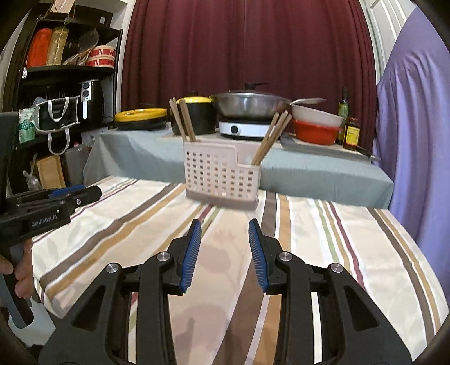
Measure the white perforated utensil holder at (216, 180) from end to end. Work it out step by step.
Actual size ≈ 18.4 cm
Endpoints: (184, 172), (260, 179)
Apparent size = √((260 - 184)² + (179 - 172)²) = 76 px
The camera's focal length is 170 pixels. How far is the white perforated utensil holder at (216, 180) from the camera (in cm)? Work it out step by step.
Distance from the camera = focal length · actual size / apparent size = 170 · 18.4 / 76 = 41.2 cm
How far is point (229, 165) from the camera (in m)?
0.373
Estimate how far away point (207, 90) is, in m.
1.011
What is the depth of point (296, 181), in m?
0.500
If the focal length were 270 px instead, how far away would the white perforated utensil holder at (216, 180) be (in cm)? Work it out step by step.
Distance from the camera = focal length · actual size / apparent size = 270 · 18.4 / 76 = 65.4 cm
